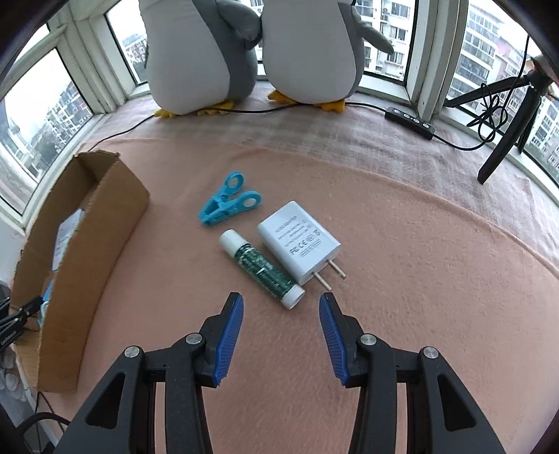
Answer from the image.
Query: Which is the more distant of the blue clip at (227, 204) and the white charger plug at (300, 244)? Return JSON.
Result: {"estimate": "blue clip"}
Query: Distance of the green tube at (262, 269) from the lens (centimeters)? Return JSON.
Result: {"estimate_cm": 13.8}
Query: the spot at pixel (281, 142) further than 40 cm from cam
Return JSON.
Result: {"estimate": false}
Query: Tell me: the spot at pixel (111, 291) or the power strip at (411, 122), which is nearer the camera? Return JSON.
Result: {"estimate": "spot at pixel (111, 291)"}
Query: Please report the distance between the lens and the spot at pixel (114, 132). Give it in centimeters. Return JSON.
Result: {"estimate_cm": 31.0}
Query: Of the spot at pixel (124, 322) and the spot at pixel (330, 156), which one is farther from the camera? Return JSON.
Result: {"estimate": "spot at pixel (330, 156)"}
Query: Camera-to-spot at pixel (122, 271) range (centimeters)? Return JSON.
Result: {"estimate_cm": 16.5}
